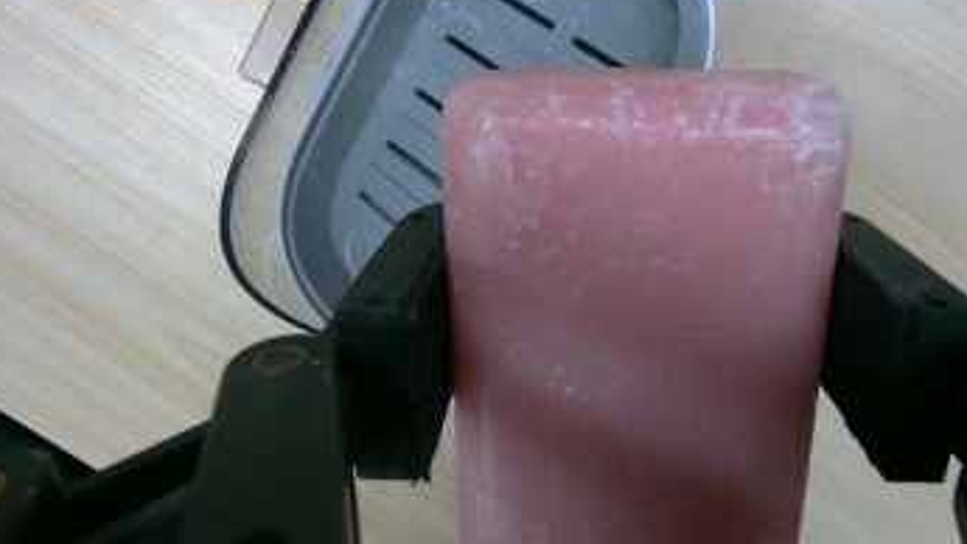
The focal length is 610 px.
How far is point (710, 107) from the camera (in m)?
0.07
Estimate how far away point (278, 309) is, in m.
0.16
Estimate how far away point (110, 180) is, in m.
0.20
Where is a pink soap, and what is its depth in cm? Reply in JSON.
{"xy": [646, 183], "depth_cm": 7.3}
